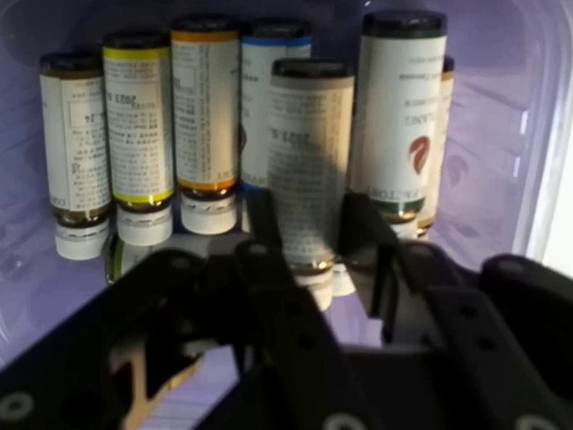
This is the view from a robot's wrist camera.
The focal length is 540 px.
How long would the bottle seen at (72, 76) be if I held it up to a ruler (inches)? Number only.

3.1

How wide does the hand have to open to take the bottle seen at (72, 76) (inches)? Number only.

0.9

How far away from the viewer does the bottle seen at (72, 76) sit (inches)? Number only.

7.4

